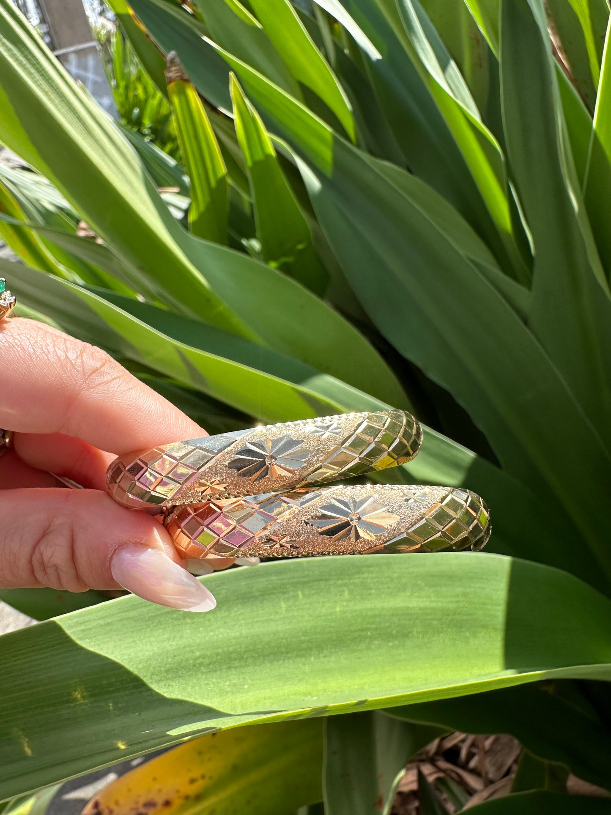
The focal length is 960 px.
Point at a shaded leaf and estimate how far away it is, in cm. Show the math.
Pixel: (275, 201)
Edges: (231, 79), (316, 292)
Size in the image = √((316 − 231)² + (292 − 79)²) = 229 px
Actual size ≈ 8.0 cm
Depth = focal length × actual size ÷ size in the image = 960 × 8.0 ÷ 229 = 33.5 cm
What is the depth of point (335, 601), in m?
0.21
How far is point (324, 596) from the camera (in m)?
0.21
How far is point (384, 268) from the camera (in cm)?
31.0
